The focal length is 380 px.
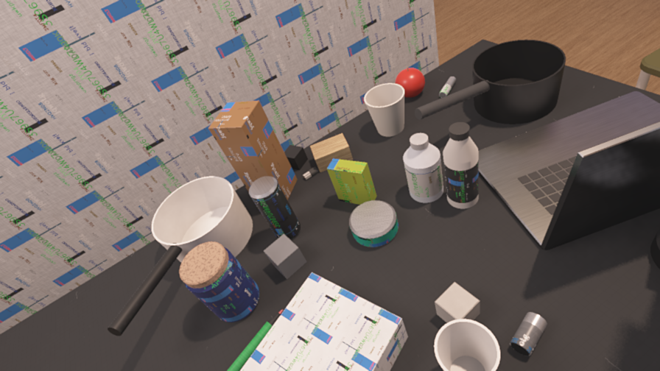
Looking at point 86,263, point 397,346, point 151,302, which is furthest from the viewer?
point 86,263

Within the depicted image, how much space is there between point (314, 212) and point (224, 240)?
18.3 cm

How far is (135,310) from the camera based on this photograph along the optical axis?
0.584 meters

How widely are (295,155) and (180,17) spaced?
38.7cm

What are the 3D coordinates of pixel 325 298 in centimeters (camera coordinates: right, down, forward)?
(-0.7, 16.6, 56.1)

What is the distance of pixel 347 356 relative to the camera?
1.622 feet

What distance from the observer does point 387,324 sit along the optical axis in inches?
20.00

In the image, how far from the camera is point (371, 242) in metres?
0.660

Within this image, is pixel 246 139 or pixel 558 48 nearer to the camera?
pixel 246 139

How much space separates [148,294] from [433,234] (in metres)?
0.480

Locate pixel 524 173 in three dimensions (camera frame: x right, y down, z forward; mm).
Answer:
(347, -22, 678)

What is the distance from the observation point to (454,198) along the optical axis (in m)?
0.668

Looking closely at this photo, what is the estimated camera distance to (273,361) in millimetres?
517

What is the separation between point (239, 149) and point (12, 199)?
22.13 inches

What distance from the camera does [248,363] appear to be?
20.68 inches

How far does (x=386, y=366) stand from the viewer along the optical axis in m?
0.511

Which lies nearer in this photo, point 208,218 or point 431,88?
point 208,218
